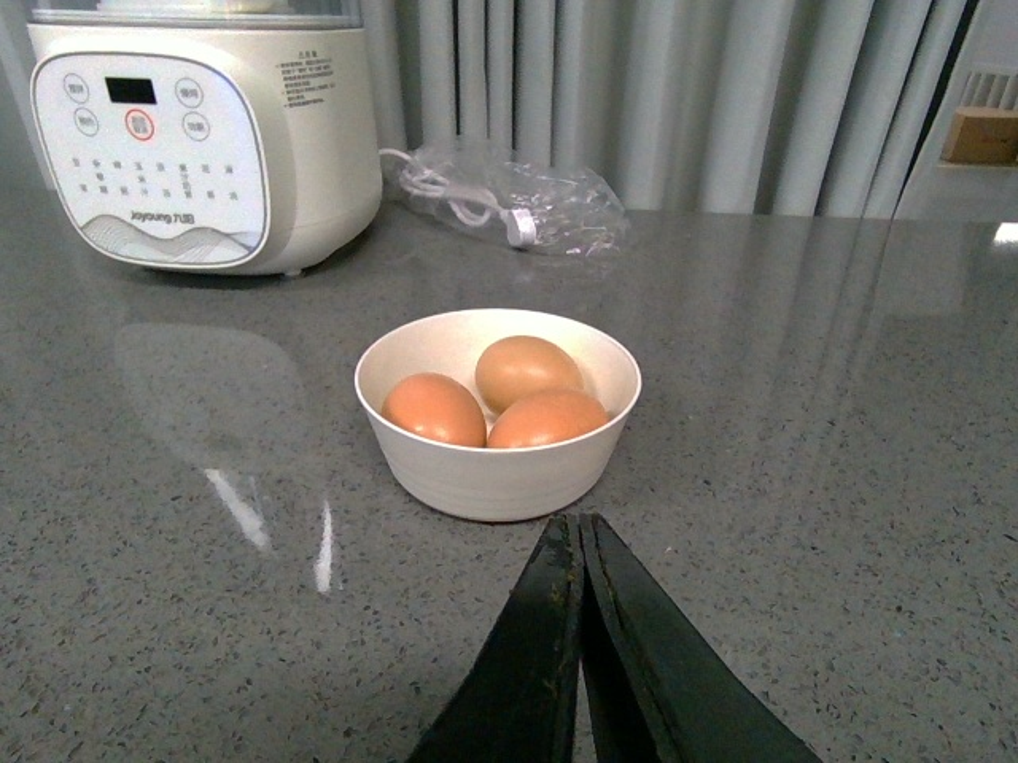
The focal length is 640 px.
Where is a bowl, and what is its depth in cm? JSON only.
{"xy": [471, 484], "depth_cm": 23.5}
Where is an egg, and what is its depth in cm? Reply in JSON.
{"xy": [433, 406], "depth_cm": 25.4}
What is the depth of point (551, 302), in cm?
46.0
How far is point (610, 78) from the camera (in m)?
0.637
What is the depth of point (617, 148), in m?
0.678
